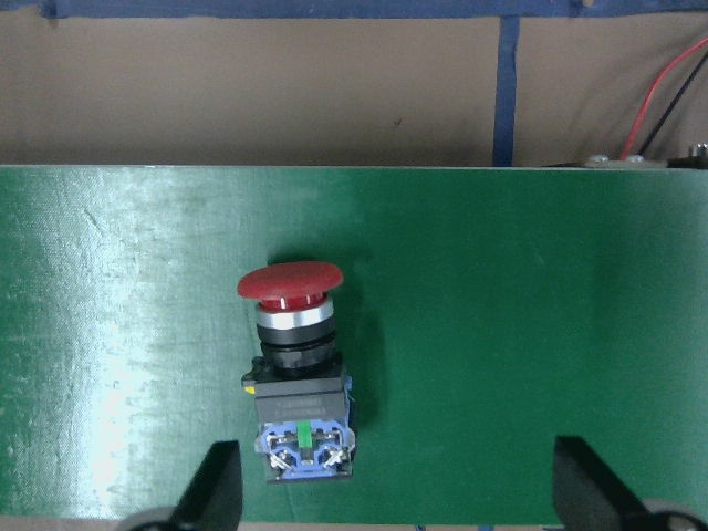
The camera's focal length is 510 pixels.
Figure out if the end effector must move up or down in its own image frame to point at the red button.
Shift up, then it points at the red button.
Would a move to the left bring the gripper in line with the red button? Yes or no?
Yes
